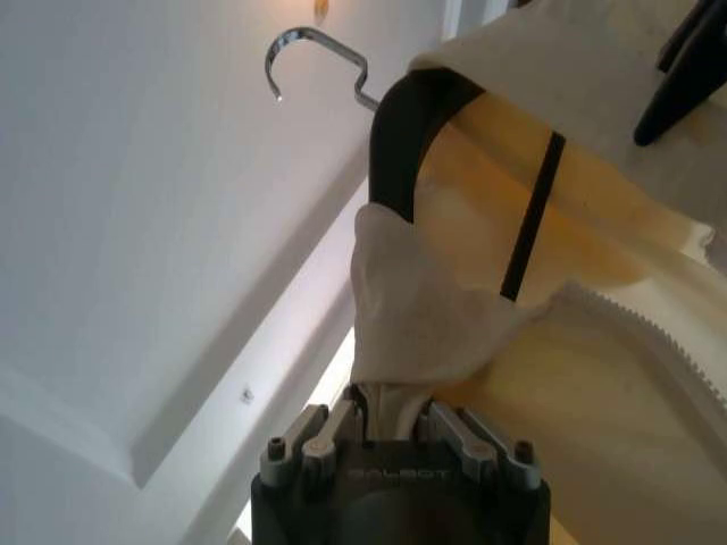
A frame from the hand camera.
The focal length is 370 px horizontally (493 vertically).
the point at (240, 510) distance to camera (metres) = 2.95
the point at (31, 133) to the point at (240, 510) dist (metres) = 2.49
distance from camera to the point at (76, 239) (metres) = 1.42
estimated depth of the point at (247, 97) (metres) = 1.92
